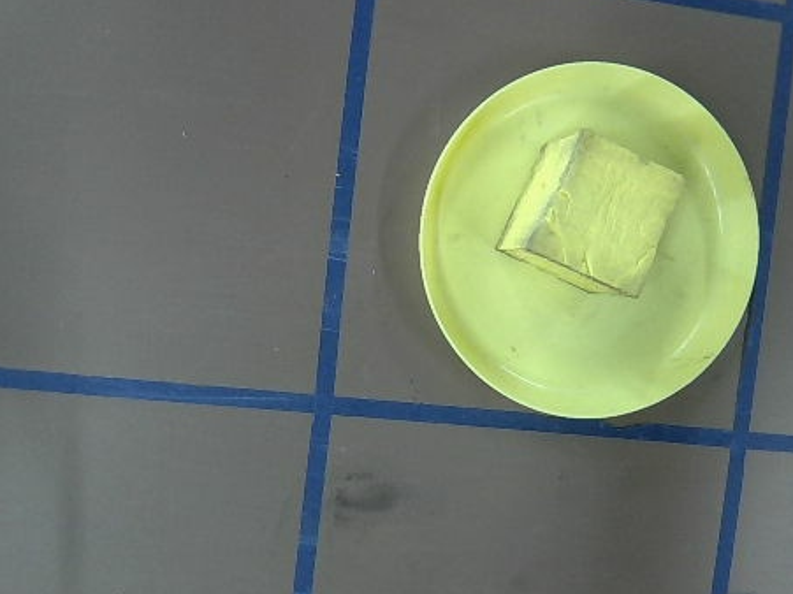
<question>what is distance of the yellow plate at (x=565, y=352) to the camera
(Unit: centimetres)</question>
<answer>43.7 cm</answer>
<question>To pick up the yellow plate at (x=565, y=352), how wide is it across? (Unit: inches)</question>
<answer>7.2 in</answer>
